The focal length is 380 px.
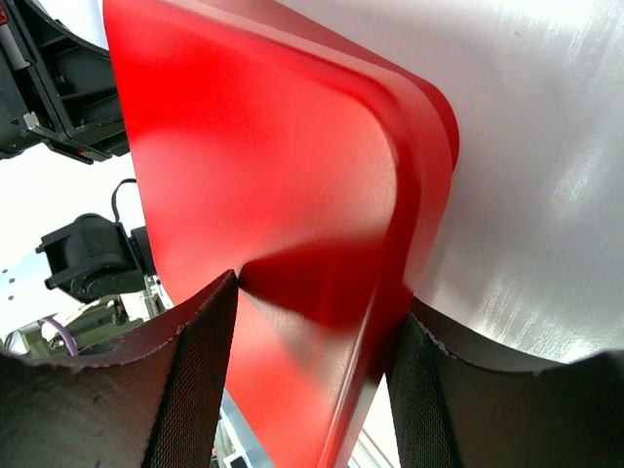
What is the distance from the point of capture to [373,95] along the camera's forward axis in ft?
0.249

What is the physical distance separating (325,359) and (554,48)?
0.333 ft

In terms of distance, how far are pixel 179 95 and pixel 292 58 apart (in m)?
0.068

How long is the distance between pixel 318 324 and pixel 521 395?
68 mm

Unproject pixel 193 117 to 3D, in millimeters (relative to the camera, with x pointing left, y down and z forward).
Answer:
(44, -42, 139)

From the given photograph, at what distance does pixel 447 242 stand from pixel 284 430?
0.315 ft

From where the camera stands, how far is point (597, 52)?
8.7 centimetres

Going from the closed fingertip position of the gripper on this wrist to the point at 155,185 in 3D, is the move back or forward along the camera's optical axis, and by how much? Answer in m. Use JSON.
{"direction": "forward", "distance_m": 0.050}

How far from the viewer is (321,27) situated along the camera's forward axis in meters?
0.154

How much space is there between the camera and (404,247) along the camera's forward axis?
0.272 feet

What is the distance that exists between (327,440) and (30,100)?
258 millimetres

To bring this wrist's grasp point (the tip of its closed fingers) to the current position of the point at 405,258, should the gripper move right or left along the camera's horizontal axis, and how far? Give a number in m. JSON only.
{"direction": "right", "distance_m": 0.023}

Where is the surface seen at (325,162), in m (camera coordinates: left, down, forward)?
(-0.003, -0.017, 0.090)

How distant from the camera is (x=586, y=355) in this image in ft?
0.362

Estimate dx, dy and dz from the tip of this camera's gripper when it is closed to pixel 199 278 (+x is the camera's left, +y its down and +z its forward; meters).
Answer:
(0.053, 0.004, 0.038)

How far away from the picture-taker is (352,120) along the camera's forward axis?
0.079m

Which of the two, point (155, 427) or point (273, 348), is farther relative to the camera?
point (273, 348)

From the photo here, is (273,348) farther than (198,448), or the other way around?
(273,348)

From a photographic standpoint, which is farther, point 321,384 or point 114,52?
point 114,52

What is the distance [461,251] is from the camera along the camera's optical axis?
0.137m

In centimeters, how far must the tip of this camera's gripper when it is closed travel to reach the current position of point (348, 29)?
10.0

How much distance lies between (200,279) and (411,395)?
122 mm

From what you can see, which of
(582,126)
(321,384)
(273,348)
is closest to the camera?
(582,126)

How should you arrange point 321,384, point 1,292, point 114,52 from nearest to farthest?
point 321,384, point 114,52, point 1,292

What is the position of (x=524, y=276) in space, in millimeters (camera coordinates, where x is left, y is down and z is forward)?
(-67, 14, 120)

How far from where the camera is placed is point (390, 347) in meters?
0.109

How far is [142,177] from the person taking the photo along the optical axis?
211 millimetres
